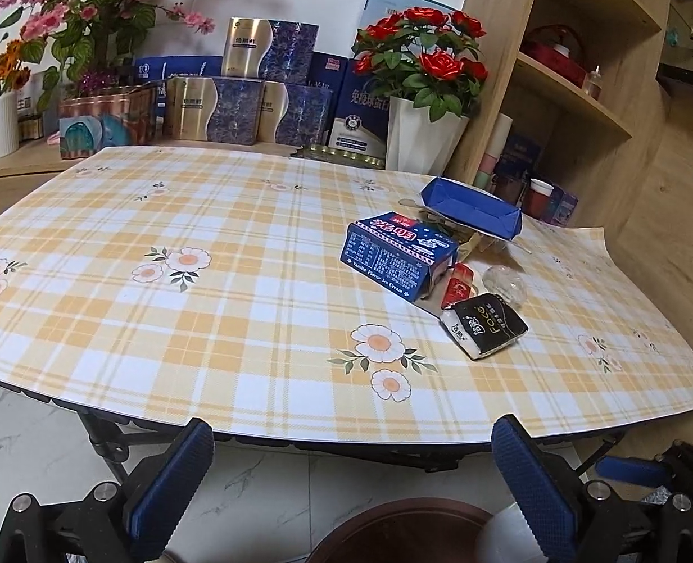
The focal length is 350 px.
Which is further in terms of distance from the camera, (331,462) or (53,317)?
(331,462)

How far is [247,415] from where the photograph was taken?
169 millimetres

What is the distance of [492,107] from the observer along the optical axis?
0.603m

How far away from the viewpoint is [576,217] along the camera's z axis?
0.834 m

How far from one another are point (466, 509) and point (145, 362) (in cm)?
32.5

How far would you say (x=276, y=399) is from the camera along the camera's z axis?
0.600ft

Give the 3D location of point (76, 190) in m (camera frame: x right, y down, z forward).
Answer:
(-0.360, -0.134, 0.350)

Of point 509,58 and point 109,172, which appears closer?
point 109,172

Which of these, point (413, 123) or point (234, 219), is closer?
point (234, 219)

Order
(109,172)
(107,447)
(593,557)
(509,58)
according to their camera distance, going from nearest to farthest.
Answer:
(593,557), (107,447), (109,172), (509,58)

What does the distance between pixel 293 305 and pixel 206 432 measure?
0.530 feet

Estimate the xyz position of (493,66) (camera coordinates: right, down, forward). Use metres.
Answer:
(0.309, -0.472, 0.591)

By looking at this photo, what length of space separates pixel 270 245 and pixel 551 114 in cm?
107.4

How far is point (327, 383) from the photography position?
0.660ft

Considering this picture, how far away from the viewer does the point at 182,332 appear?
206 mm

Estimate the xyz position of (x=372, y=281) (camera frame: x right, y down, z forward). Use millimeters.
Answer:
(23, 0, 309)

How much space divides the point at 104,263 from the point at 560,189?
1.031 meters

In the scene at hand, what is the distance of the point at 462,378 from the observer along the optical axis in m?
0.231

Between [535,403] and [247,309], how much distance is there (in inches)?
8.97

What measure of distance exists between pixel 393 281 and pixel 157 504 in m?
0.260

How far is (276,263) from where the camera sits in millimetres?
298

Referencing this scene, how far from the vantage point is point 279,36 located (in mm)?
654

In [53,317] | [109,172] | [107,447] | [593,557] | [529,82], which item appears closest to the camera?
[593,557]
